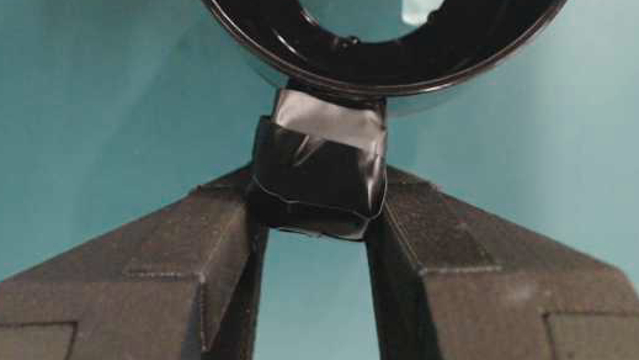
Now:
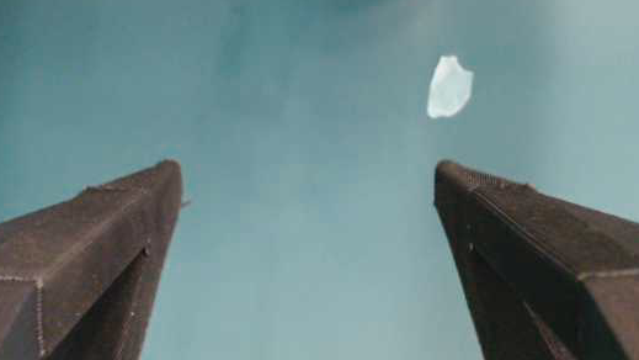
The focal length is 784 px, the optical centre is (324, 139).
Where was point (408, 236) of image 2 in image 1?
out of view
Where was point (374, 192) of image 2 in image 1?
out of view
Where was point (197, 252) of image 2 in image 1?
out of view
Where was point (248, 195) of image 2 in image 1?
out of view
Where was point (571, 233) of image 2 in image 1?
on the gripper
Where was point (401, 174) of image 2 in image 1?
out of view
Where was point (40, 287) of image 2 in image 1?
on the gripper
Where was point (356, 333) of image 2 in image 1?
out of view
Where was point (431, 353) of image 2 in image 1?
out of view
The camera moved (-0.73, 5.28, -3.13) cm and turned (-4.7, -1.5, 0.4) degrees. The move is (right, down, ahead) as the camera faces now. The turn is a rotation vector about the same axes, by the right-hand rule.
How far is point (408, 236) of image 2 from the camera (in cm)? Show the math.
In image 1: out of view, so can't triangulate
Depth ≈ 23.1 cm
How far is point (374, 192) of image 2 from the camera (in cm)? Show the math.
In image 1: out of view, so can't triangulate
Depth ≈ 23.2 cm
